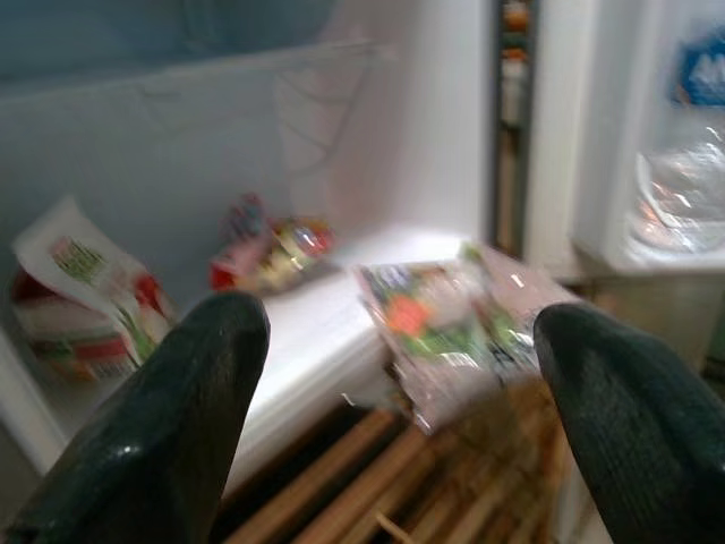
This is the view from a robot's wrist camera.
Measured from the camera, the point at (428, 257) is 43 cm away.
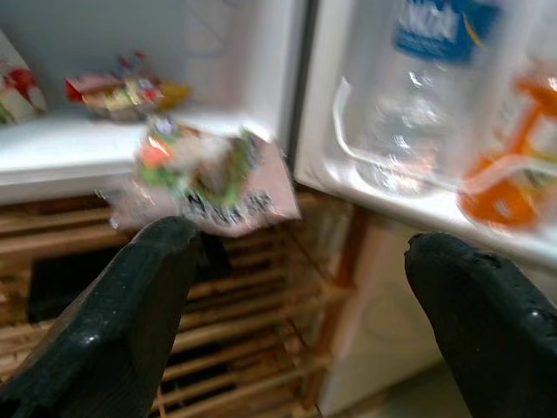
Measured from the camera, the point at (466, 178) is 27 cm away.
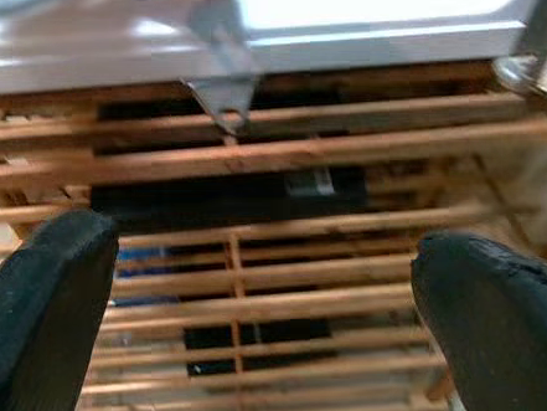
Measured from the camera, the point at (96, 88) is 31 cm away.
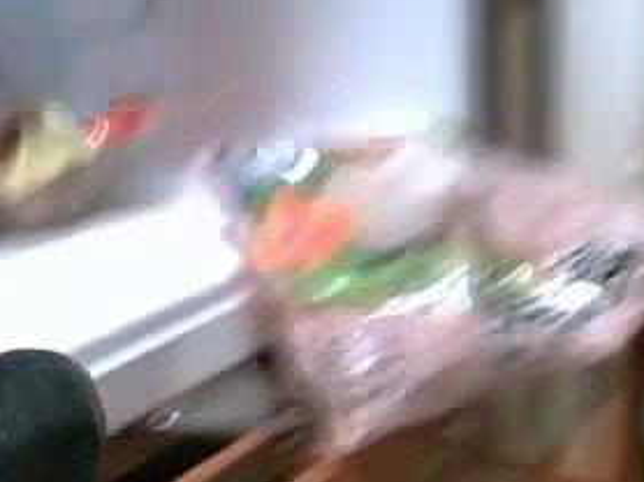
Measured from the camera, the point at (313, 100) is 48 cm away.
